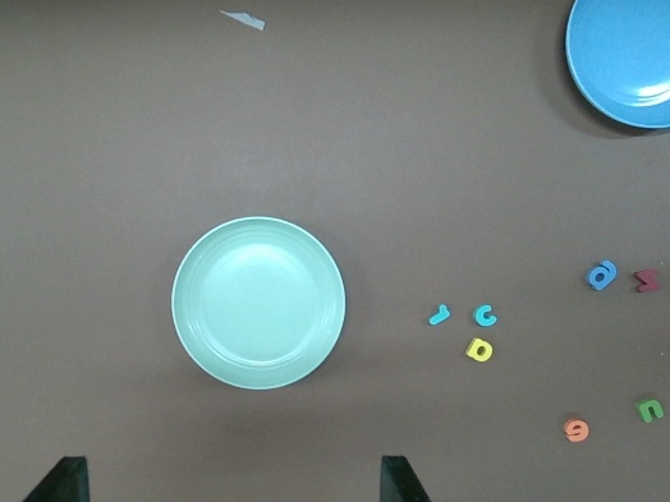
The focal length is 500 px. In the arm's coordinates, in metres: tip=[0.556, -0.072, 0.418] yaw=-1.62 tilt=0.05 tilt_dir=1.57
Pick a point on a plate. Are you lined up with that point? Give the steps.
Plate: at (258, 296)
Going straight down, the gripper lands at: (275, 301)
Gap right in the picture: about -0.019 m
Gap up in the picture: about 0.005 m
Picture right, in the arm's axes = (cos(yaw), sin(yaw)) = (cos(-1.62), sin(-1.62)) = (-0.049, -0.999)
Picture up, in the arm's axes = (-sin(yaw), cos(yaw)) = (0.999, -0.049)
Move = gap right * picture right + gap up * picture up = -0.019 * (-0.049, -0.999) + 0.005 * (0.999, -0.049) = (0.006, 0.019) m
Goal = tip + move = (0.556, -0.072) + (0.006, 0.019) = (0.562, -0.053) m
Length of the move = sqrt(0.006^2 + 0.019^2) = 0.01992 m
Lined up (within 0.02 m)? 0.01992 < 0.02, so yes
